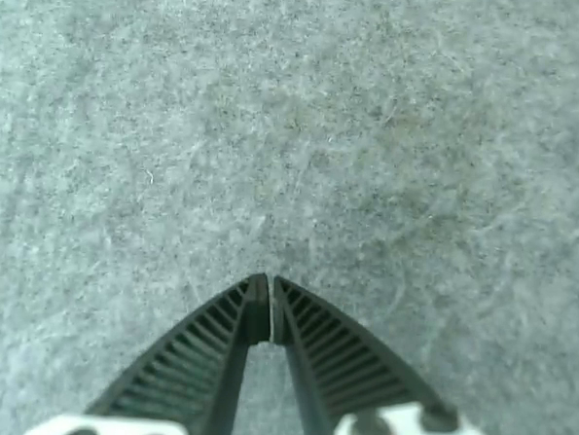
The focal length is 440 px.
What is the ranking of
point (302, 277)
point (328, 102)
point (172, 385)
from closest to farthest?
point (172, 385), point (302, 277), point (328, 102)

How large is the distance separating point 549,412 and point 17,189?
0.682 feet

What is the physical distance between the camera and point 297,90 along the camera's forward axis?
185mm

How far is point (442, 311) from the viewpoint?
160 mm

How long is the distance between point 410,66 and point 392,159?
0.045 meters

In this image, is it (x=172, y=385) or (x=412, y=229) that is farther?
(x=412, y=229)

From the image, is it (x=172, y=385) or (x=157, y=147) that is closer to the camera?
(x=172, y=385)

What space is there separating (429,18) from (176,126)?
12.3 cm

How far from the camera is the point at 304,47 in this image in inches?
7.53

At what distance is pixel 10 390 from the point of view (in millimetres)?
147

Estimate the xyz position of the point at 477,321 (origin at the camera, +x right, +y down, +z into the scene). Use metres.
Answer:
(0.068, 0.038, 0.159)

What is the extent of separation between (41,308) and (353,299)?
11.0 cm

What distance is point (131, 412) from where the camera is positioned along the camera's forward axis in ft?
0.263

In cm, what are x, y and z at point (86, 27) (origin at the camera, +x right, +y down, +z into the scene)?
(-8.7, -8.1, 18.9)

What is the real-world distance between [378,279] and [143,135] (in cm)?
10.7

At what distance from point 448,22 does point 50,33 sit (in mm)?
174

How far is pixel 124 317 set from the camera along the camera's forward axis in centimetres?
15.5

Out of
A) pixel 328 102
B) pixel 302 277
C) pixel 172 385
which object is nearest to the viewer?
pixel 172 385

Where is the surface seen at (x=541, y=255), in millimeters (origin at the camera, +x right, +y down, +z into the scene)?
(96, 14, 167)

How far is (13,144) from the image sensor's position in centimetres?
17.3

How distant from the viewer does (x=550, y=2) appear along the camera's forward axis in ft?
0.670

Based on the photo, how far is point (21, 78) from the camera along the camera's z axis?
0.181 metres
